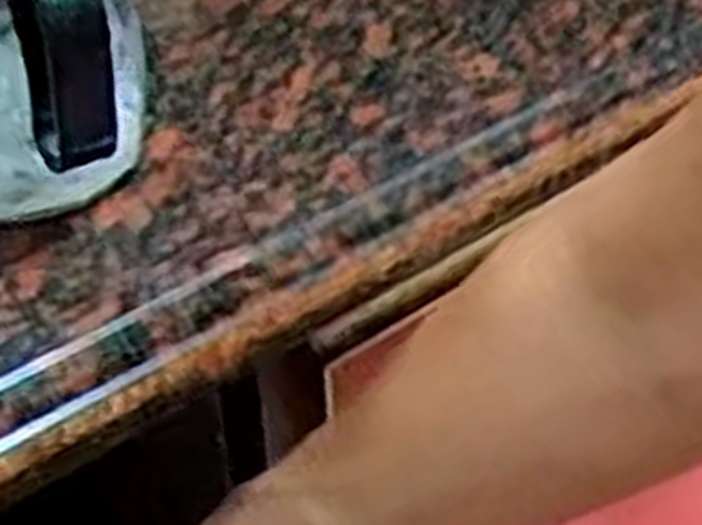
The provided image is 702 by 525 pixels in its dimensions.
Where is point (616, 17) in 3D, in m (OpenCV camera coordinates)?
(0.094, -0.087, 0.498)

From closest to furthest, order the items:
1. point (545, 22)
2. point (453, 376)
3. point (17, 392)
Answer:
point (17, 392) → point (453, 376) → point (545, 22)

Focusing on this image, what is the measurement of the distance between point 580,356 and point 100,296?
12.6 centimetres

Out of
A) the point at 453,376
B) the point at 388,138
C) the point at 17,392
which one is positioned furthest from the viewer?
the point at 388,138

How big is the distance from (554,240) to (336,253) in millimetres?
68

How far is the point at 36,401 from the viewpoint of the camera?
34.0 cm

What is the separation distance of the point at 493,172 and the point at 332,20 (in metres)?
0.112

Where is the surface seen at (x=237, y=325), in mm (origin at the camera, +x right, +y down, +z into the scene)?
(-31, 17, 372)

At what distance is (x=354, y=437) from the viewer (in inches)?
15.94

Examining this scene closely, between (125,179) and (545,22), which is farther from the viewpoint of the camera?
(545,22)

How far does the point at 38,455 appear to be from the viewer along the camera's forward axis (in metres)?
0.340

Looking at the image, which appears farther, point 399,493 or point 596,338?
point 399,493

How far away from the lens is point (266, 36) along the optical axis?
0.501 metres

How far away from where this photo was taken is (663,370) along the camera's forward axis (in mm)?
333

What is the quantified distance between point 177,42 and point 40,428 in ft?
0.644

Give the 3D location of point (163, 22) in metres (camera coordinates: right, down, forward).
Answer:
(-0.068, -0.087, 0.506)

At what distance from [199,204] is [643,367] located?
0.142m

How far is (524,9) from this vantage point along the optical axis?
1.664 ft

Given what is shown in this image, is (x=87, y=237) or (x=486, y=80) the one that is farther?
(x=486, y=80)

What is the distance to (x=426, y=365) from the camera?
0.389 metres

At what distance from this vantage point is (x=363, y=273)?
0.395 metres

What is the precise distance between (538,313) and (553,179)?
9.1 cm

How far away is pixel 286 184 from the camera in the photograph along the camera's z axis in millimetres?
415
